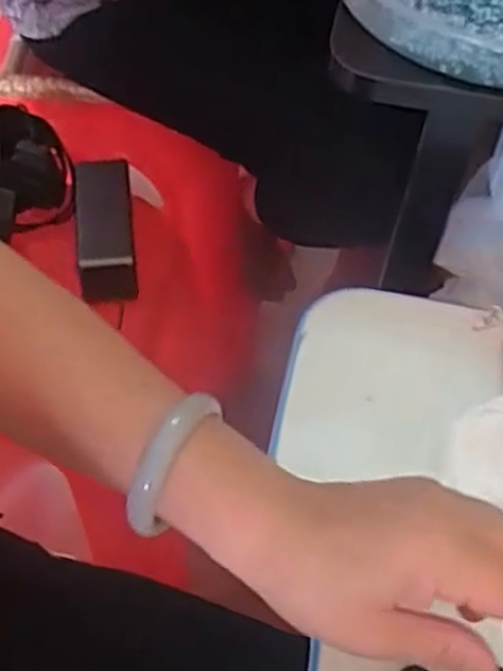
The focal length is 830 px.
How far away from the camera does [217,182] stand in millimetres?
1025

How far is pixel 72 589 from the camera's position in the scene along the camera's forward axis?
0.530 metres

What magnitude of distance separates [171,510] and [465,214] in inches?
12.74

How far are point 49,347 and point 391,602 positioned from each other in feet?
0.619

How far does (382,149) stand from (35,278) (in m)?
0.503

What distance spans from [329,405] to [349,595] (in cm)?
17.6

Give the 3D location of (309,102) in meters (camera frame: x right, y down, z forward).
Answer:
(0.055, -0.224, 0.829)

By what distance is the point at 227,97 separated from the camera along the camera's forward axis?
2.768 feet

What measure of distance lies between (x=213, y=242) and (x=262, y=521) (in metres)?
0.754

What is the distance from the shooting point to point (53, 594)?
0.527 m

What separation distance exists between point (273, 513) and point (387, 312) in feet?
0.681

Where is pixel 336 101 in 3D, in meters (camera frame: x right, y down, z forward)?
(0.081, -0.222, 0.821)

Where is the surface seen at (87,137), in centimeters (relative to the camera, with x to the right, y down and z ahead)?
(-18.8, -22.3, 95.7)

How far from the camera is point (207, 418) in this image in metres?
0.373

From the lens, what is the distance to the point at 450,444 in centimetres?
45.2

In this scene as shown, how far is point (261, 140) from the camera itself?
85.5 cm

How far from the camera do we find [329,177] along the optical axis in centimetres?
84.9

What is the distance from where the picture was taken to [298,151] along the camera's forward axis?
85.1 cm
